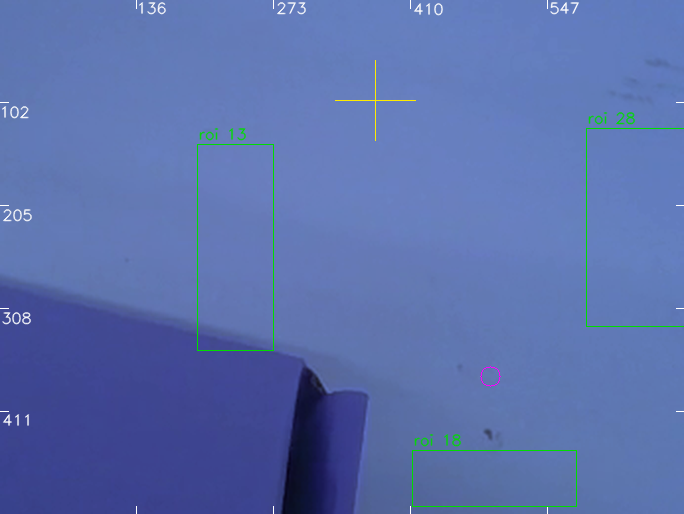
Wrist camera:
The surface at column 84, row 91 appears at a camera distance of 0.260 m.
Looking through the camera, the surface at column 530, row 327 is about 0.224 m away.
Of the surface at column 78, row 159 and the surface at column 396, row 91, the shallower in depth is the surface at column 78, row 159.
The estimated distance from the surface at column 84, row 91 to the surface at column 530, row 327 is 0.165 m.
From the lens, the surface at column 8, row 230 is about 0.215 m away.
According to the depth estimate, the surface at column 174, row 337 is 0.202 m from the camera.
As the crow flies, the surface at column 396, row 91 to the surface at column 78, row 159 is 0.117 m.
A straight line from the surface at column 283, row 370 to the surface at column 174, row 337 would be 0.031 m long.
